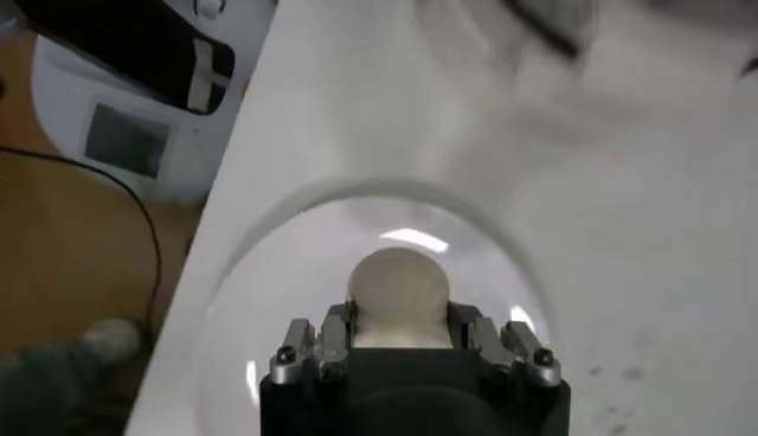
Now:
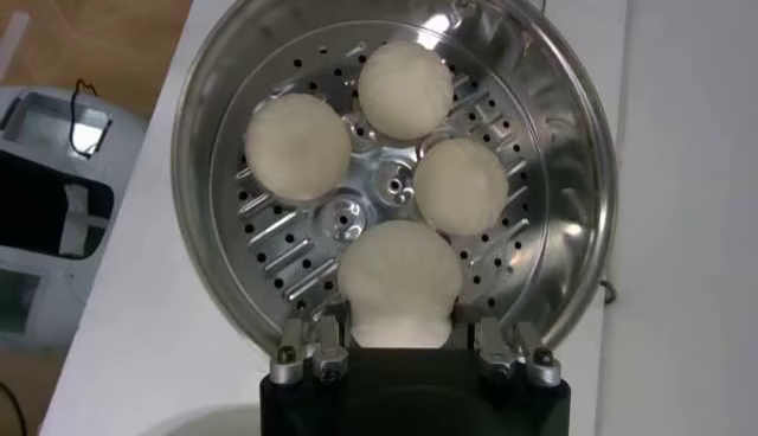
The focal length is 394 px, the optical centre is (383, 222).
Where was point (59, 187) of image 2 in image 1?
[189, 39]
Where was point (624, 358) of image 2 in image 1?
out of view
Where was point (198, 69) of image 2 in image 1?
out of view
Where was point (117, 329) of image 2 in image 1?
[288, 84]
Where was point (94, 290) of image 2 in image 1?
[267, 42]
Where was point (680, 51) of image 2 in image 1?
out of view
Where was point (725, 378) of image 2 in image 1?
out of view
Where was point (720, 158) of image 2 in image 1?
out of view
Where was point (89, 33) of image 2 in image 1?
out of view
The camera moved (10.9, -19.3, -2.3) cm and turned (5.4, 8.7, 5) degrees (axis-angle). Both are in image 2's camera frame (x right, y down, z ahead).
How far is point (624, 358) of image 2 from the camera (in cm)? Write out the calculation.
Same point in image 1: out of view, so can't triangulate
Estimated depth ≈ 50.3 cm
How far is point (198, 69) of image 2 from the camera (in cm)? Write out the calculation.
Same point in image 1: out of view, so can't triangulate
Estimated depth ≈ 22.8 cm
